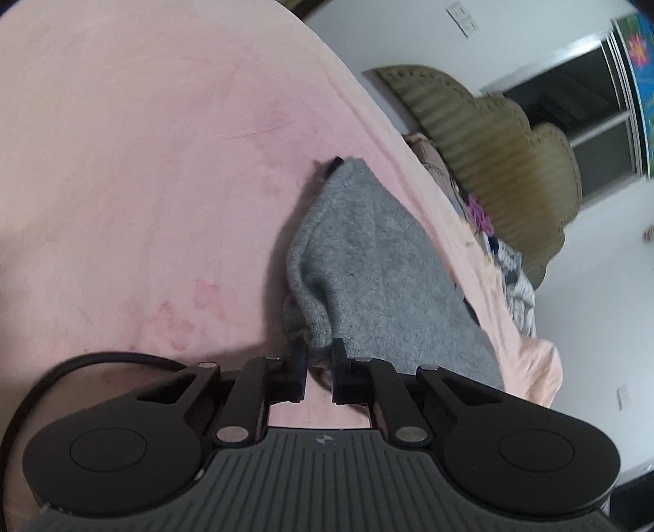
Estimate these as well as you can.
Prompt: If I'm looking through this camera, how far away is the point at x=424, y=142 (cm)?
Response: That's 126.9 centimeters.

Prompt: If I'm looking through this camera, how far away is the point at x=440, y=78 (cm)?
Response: That's 112.4 centimeters.

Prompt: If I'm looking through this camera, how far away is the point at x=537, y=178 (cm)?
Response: That's 138.2 centimeters.

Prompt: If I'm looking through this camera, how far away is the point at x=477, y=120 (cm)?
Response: That's 123.5 centimeters.

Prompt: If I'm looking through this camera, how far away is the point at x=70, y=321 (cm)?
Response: That's 8.6 centimeters.

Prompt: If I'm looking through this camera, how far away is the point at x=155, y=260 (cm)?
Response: That's 12.4 centimeters.

